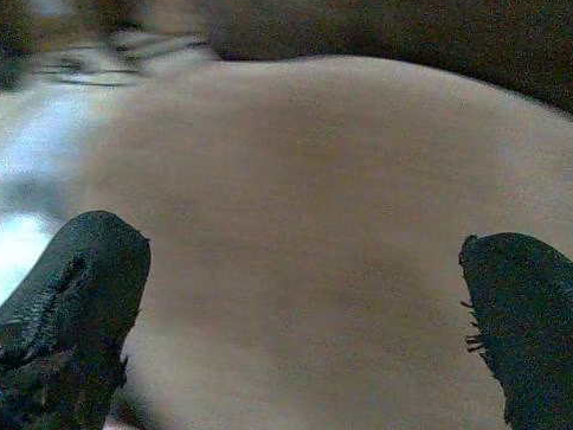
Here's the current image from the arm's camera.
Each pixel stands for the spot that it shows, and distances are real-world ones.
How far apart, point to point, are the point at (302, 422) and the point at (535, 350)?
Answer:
0.210 m
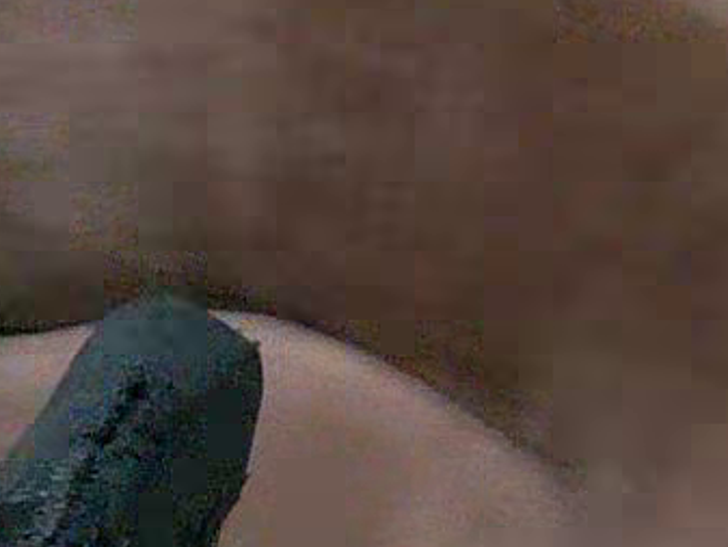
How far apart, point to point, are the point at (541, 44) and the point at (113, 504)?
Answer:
0.600 m
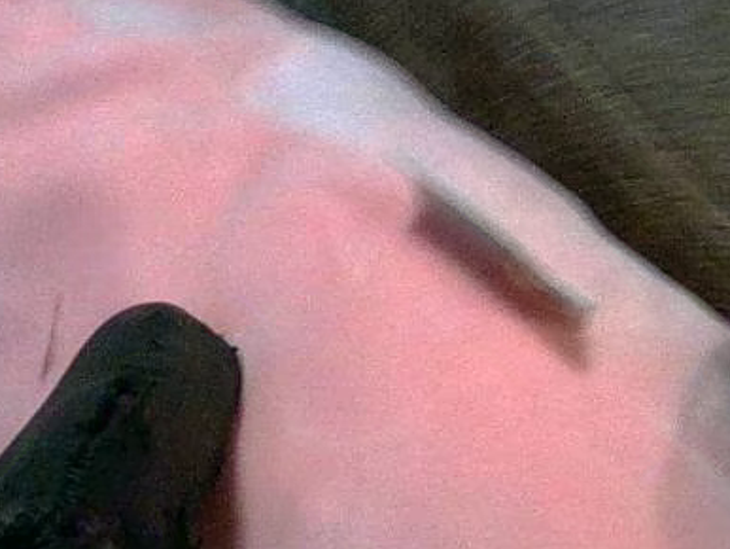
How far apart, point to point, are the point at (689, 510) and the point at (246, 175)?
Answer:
0.076 m
